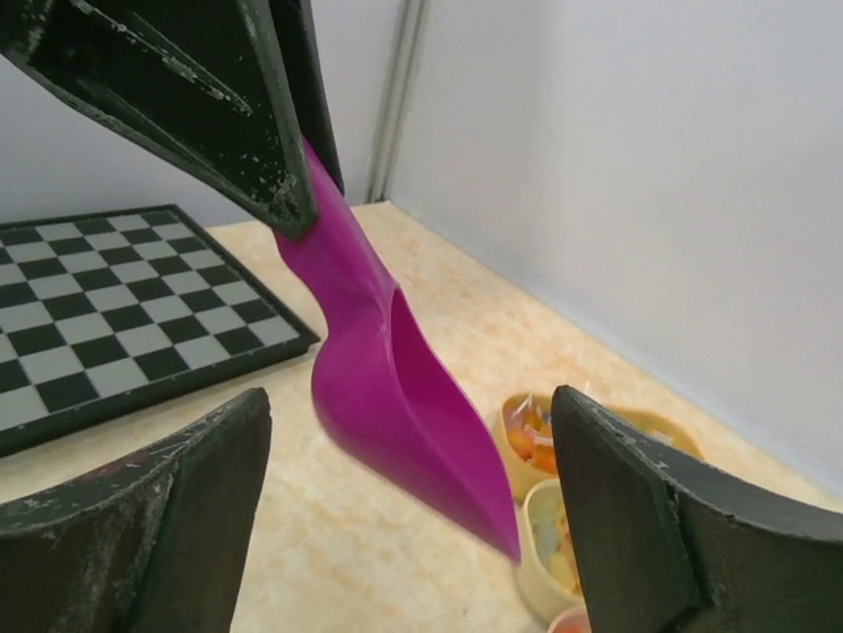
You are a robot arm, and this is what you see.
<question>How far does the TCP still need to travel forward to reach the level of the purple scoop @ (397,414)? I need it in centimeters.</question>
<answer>1.1cm</answer>
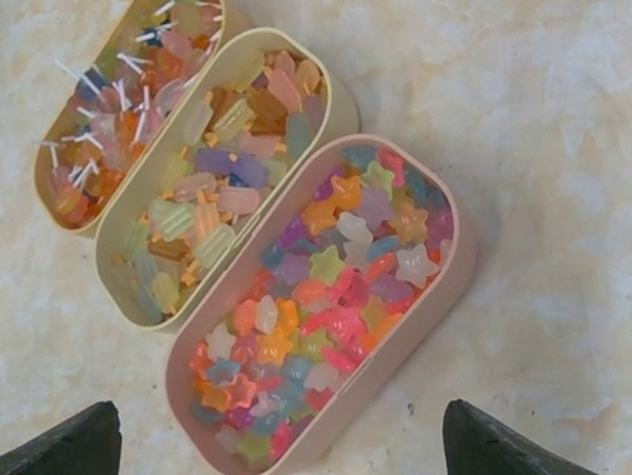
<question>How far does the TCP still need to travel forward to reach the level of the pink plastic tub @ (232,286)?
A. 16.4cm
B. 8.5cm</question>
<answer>A. 16.4cm</answer>
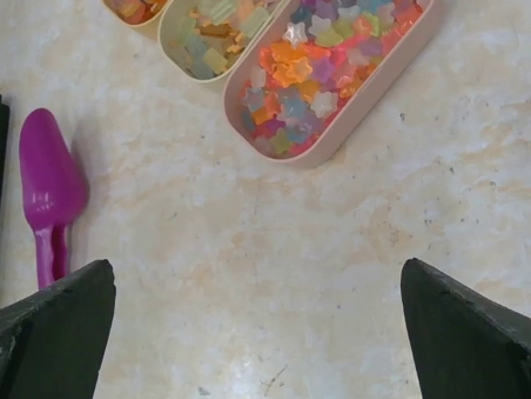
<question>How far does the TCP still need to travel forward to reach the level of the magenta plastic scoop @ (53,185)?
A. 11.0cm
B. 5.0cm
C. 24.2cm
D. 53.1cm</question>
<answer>C. 24.2cm</answer>
